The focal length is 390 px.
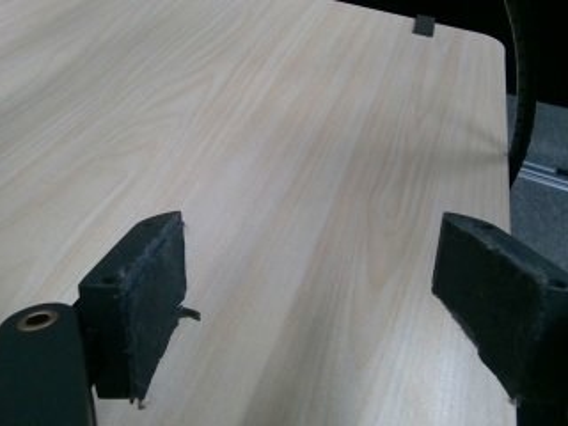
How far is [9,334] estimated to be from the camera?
61 millimetres

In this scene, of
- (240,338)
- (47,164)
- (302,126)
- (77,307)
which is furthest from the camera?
(302,126)

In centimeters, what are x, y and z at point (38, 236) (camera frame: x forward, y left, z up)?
(20.3, 13.2, -1.3)

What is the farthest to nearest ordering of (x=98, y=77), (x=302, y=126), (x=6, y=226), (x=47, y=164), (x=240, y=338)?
(x=98, y=77) → (x=302, y=126) → (x=47, y=164) → (x=6, y=226) → (x=240, y=338)

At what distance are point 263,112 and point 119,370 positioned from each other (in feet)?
0.806

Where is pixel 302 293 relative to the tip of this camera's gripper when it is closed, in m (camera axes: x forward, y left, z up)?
(0.081, -0.002, -0.033)

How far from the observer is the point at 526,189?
4.124 ft

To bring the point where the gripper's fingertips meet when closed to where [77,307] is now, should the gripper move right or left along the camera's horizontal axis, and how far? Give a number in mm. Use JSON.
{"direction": "left", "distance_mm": 45}

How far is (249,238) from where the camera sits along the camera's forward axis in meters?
0.214

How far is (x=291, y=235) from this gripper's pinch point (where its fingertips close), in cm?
10.5

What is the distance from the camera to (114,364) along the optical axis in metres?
0.070

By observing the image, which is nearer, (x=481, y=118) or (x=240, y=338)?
(x=240, y=338)

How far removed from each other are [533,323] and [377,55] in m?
0.345

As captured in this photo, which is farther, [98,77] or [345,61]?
[345,61]

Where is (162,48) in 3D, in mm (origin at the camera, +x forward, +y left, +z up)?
(342, 109, 147)

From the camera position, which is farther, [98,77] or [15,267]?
[98,77]

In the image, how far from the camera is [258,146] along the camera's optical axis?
0.266 meters

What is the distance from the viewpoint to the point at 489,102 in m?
0.327

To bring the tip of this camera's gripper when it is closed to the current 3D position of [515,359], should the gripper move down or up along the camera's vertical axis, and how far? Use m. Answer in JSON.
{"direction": "down", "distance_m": 0.020}

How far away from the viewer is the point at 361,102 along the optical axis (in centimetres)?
31.2

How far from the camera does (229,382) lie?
0.164 m

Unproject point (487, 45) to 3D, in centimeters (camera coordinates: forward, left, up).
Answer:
(39.9, -21.0, 17.3)

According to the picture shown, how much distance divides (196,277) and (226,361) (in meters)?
0.046

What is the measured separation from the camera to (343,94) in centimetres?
31.7

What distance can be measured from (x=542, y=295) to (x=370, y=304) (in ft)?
0.429

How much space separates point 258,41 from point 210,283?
262 mm

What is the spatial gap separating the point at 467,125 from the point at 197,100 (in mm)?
211
